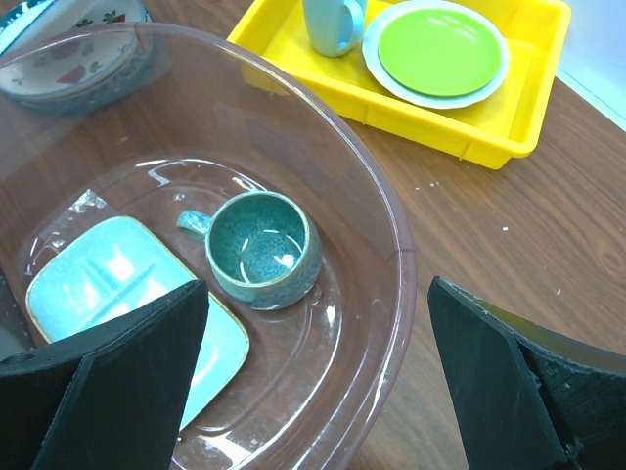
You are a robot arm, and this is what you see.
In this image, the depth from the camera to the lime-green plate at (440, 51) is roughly 0.481 metres.
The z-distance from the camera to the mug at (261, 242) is 0.400 metres.
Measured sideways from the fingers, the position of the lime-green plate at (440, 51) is 0.152 metres right.
